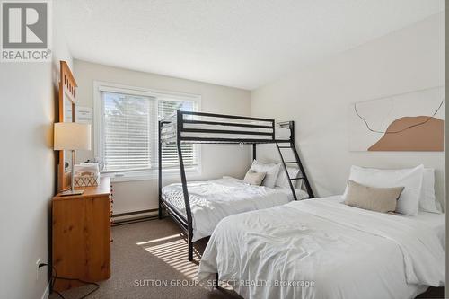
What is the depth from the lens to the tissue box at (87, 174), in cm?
237.3
